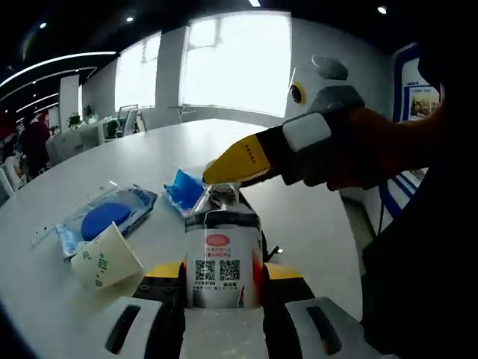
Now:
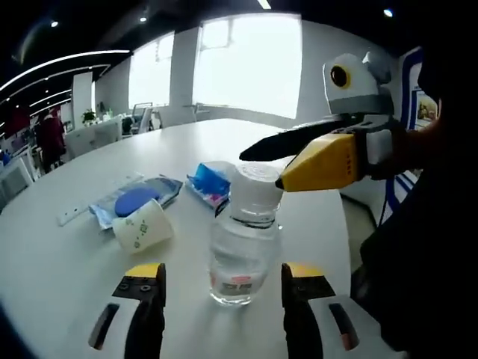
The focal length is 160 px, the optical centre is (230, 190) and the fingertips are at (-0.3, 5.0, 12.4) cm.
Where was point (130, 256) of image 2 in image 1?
[97, 291]
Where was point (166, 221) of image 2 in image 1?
[130, 253]
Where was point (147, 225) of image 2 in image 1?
[106, 260]
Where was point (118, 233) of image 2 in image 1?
[75, 269]
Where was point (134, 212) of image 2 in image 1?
[95, 240]
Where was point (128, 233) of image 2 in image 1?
[86, 269]
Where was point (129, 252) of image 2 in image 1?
[92, 290]
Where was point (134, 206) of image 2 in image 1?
[101, 227]
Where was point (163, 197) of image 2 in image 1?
[135, 213]
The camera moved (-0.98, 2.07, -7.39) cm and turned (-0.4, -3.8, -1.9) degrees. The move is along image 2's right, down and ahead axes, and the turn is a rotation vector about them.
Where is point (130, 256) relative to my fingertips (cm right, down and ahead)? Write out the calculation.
Same point in image 1: (97, 291)
Lens distortion: too large to triangulate
Depth ≈ 21.5 cm
Right of the camera ≈ -16.8 cm
Down from the camera ≈ 11.0 cm
From the fingertips = (right, down, depth) - fingertips = (-16.8, 11.0, 21.5) - (-0.3, 5.0, 12.4) = (-16.5, 6.0, 9.1) cm
Between the fingers? no
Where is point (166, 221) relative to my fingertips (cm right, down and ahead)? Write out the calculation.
Same point in image 1: (130, 253)
Lens distortion: too large to triangulate
Depth ≈ 22.2 cm
Right of the camera ≈ -9.4 cm
Down from the camera ≈ 4.6 cm
From the fingertips = (right, down, depth) - fingertips = (-9.4, 4.6, 22.2) - (-0.3, 5.0, 12.4) = (-9.1, -0.4, 9.8) cm
Between the fingers? no
